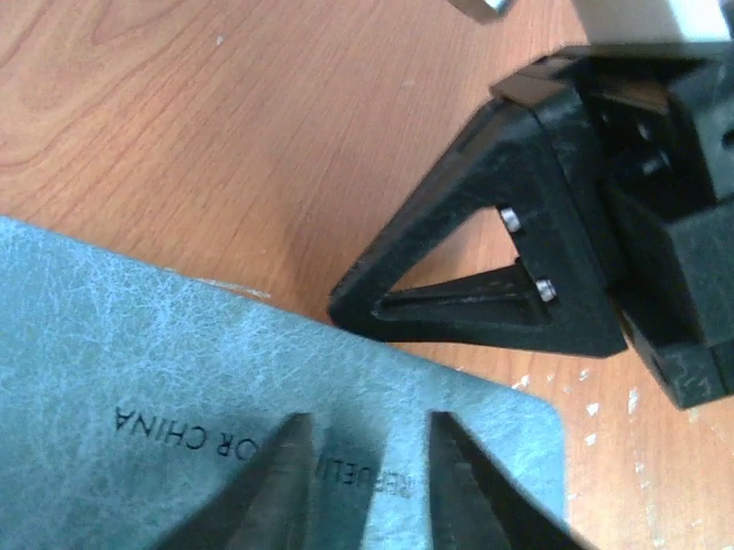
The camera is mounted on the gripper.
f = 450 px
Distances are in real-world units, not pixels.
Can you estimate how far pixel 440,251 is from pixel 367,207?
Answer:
~1.3 inches.
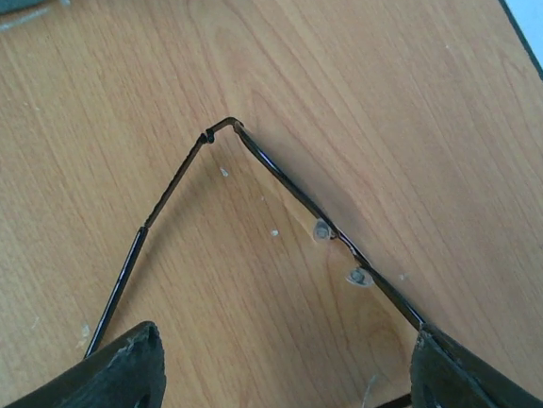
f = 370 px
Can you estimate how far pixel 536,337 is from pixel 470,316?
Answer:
~1.8 inches.
